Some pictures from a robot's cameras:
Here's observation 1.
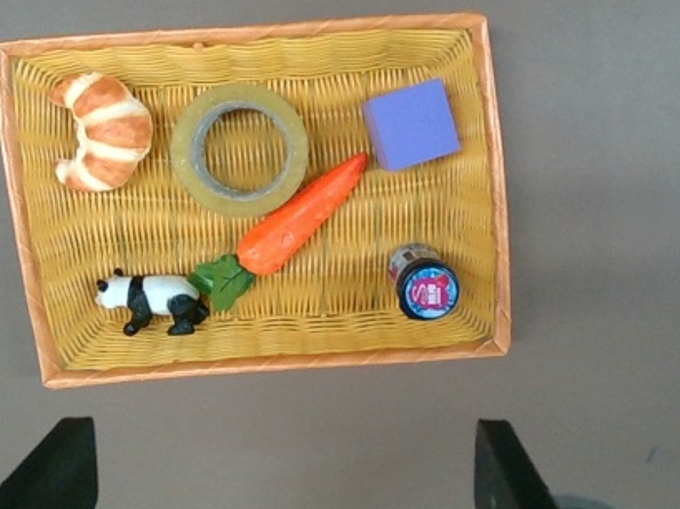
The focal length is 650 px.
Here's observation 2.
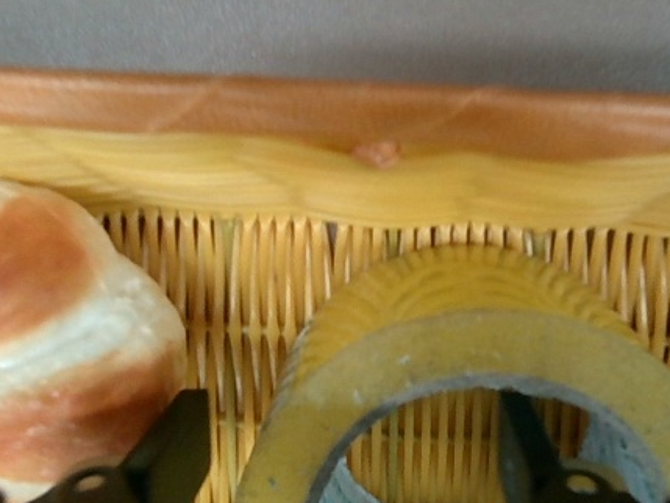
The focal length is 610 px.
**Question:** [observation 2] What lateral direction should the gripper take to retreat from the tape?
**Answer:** left

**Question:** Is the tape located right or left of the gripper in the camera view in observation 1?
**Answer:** left

